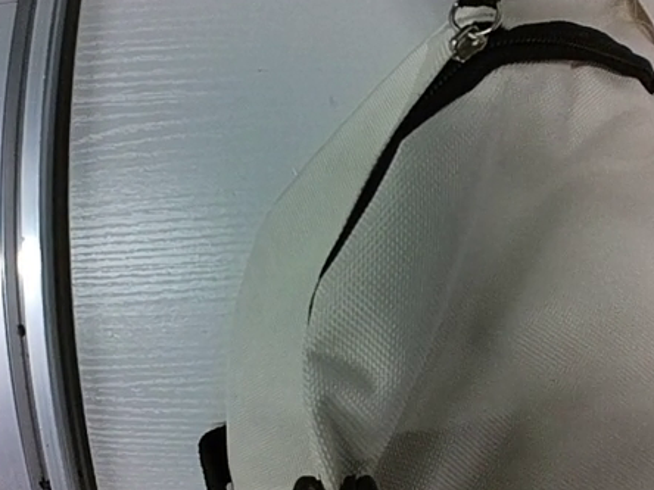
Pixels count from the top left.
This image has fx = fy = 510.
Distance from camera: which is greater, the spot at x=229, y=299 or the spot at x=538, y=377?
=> The spot at x=229, y=299
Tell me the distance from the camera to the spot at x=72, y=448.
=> 18.4 cm
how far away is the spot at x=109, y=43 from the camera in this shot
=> 18.7 cm
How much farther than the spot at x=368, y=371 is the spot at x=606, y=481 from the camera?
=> 2.9 cm
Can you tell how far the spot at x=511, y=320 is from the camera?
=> 13.2 cm
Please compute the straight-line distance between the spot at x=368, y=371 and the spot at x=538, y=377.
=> 6.1 cm
